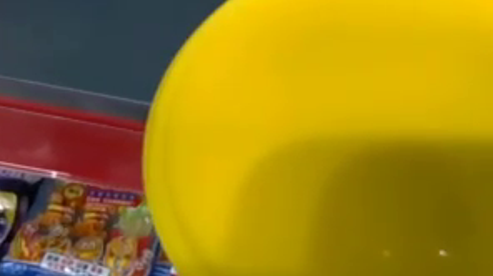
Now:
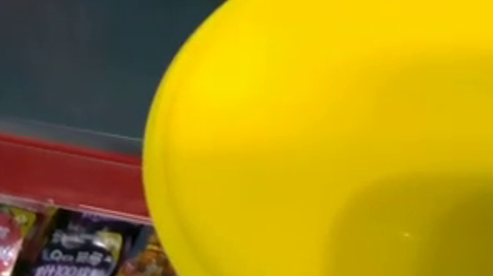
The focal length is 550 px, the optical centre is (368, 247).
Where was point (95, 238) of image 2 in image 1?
out of view
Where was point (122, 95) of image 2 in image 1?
[50, 39]
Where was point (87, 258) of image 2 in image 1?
out of view
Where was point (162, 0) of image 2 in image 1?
out of view
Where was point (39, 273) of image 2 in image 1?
out of view
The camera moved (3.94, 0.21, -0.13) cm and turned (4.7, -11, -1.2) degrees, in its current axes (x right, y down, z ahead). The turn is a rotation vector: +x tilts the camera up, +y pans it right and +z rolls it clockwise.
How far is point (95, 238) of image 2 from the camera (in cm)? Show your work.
In image 1: out of view, so can't triangulate
Estimated depth: about 73.9 cm
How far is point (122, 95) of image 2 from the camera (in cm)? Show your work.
In image 1: (50, 39)
Lens distortion: small
Corrected for the turn = (50, 39) rotated by (-4.7, 11, 1.2) degrees = (188, 99)
Shift in x = 188 - 122 = 66 px
Pixels from centre = 188 - 368 = -180 px
Depth = (focal length * move right - pixels from centre * move ahead) / shift = (550 * 3.94 - (-180) * (-0.13)) / 66 = (2167 - 23.4) / 66 = 2143.6 / 66 = 32.5 cm
